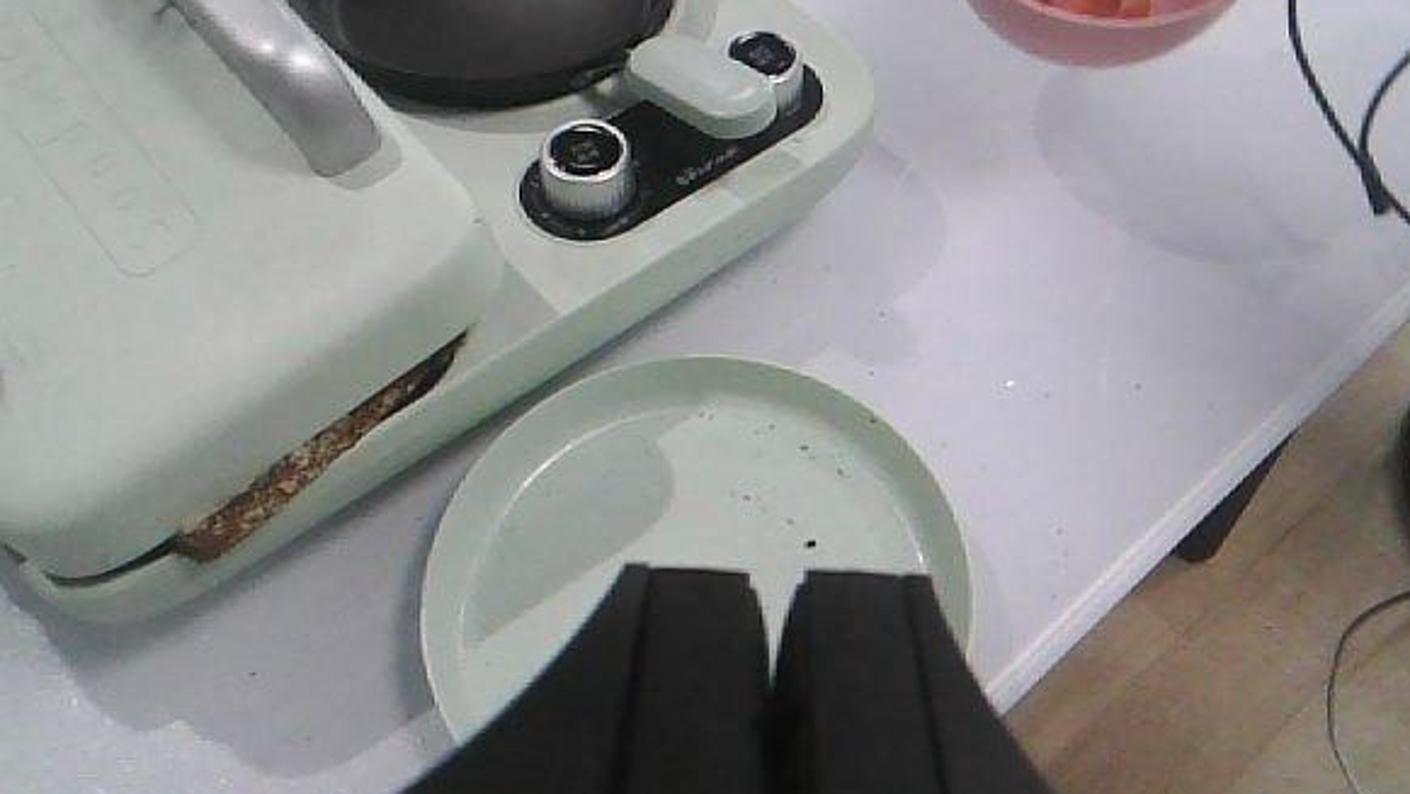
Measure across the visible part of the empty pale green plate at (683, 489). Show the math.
True span ≈ 18.1 cm
Edge pixels: (423, 579), (928, 470)
Span in pixels = √((928 − 423)² + (579 − 470)²) = 517 px
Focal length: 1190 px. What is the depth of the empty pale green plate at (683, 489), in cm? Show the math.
Depth = focal length × true span ÷ span in pixels = 1190 × 18.1 ÷ 517 = 41.7 cm
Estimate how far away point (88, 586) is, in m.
0.35
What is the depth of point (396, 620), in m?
0.41
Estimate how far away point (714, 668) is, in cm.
9.8
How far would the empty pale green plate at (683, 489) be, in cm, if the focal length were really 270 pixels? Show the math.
Depth = focal length × true span ÷ span in pixels = 270 × 18.1 ÷ 517 = 9.5 cm
